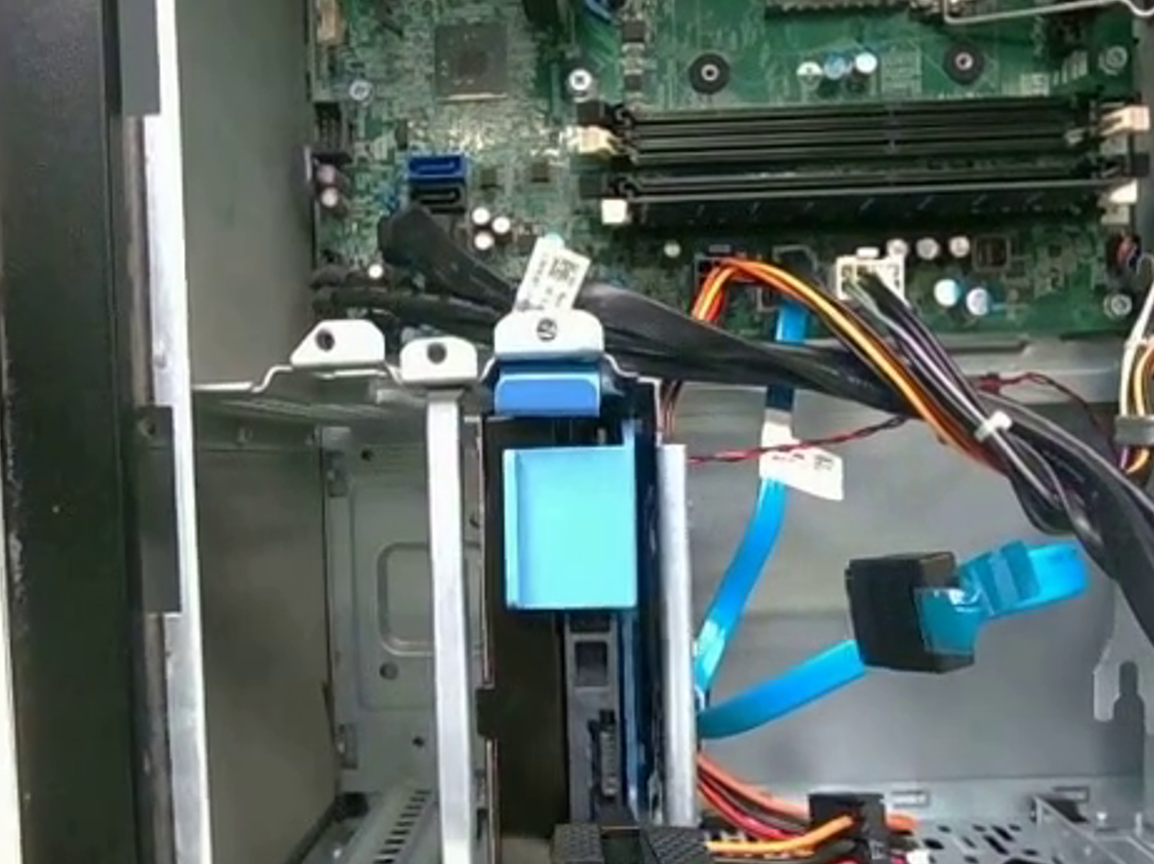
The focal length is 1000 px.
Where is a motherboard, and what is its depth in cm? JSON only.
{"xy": [678, 73], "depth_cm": 29.4}
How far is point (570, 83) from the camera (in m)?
0.29
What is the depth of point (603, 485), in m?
0.16
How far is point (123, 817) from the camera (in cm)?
14.8
